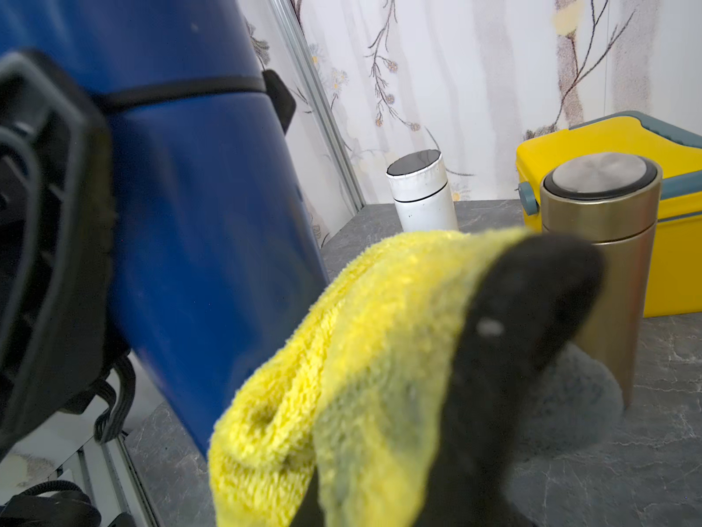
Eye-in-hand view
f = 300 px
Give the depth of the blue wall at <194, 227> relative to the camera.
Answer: 0.076m
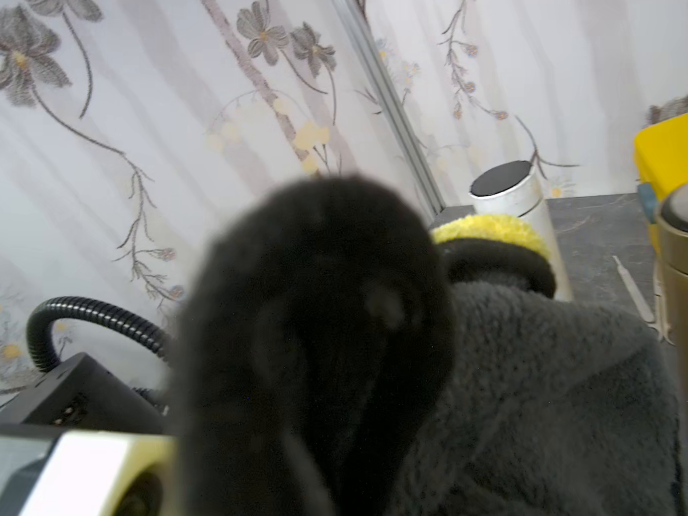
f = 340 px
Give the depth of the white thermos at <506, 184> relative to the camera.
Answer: 0.311m
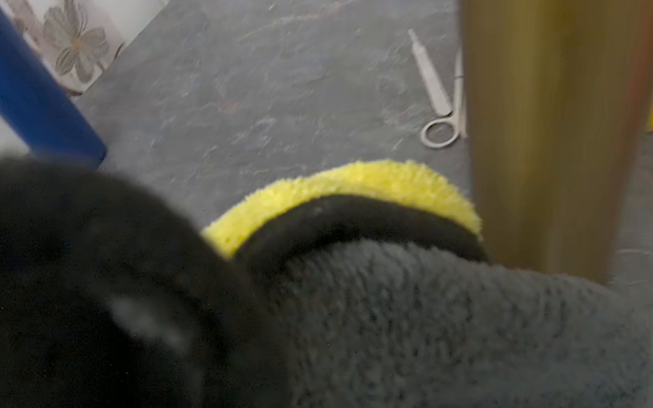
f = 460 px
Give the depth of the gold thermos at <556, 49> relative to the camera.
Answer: 0.159m
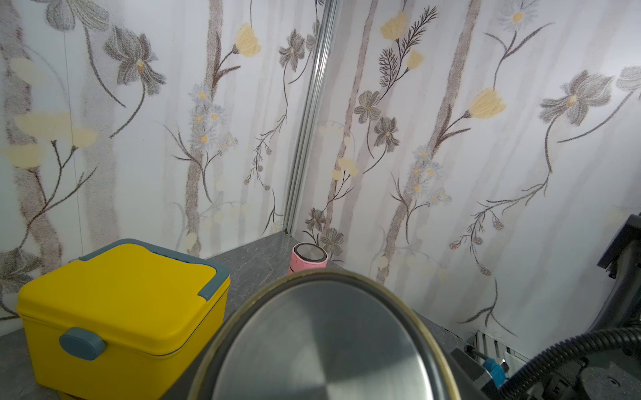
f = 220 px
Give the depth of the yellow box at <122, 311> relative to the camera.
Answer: 0.279m
